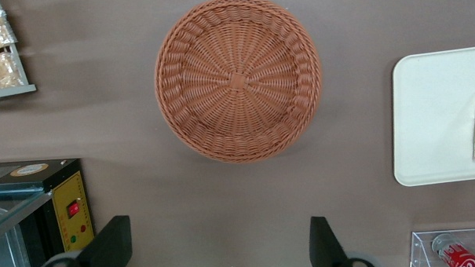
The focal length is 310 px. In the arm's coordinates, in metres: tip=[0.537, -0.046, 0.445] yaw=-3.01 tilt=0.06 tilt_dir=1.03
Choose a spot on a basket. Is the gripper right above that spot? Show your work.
Basket: at (237, 78)
Going straight down, the gripper lands at: (245, 103)
Gap right in the image ≈ -0.015 m
Gap up in the image ≈ 0.048 m
Image right, in the arm's axes = (cos(yaw), sin(yaw)) = (cos(-3.01), sin(-3.01)) = (-0.991, -0.131)
Image up, in the arm's axes = (-sin(yaw), cos(yaw)) = (0.131, -0.991)
Move = gap right · image right + gap up · image up = -0.015 · (-0.991, -0.131) + 0.048 · (0.131, -0.991) = (0.021, -0.046) m
New position = tip + move = (0.537, -0.046) + (0.021, -0.046) = (0.558, -0.092) m
Distance to move = √(0.021² + (-0.046)²) = 0.051 m
Lined up (within 0.02 m)? 0.051 ≥ 0.02, so no
